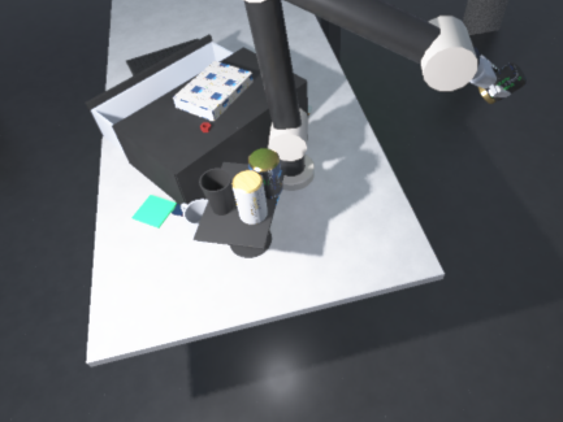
The depth of the spot at pixel x=178, y=47 is 184 centimeters.
The depth of the can located at x=268, y=170 is 104 centimeters.
The depth of the spot at pixel x=276, y=379 is 166 centimeters.
The depth of the spot at pixel x=129, y=99 is 153 centimeters.
The depth of the tile located at x=154, y=211 is 134 centimeters.
The depth of the cup located at x=220, y=198 is 105 centimeters.
The distance of the spot at pixel x=519, y=329 from the cup located at x=220, y=198 is about 129 centimeters.
